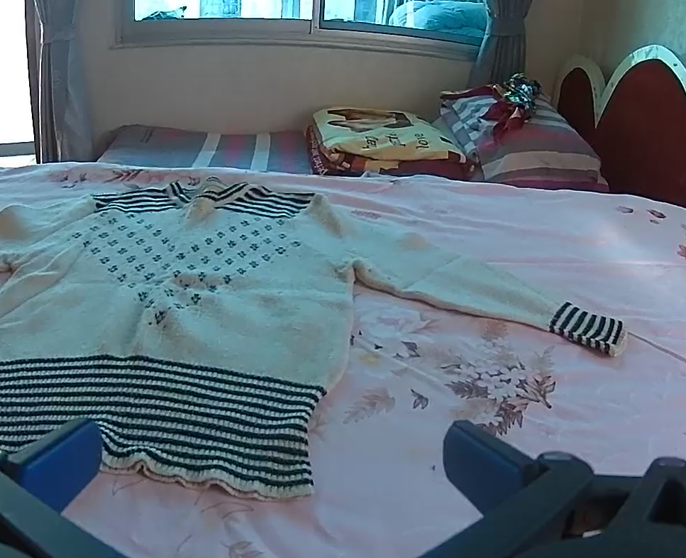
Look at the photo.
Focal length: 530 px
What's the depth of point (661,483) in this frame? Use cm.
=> Around 7.6 centimeters.
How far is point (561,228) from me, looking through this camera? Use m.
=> That's 0.790 meters.
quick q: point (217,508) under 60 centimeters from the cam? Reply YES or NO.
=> YES
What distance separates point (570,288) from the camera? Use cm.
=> Roughly 62.9 centimeters.
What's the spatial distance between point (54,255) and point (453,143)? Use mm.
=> About 1542 millimeters apart.
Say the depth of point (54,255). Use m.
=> The camera is 0.556 meters from point (54,255).
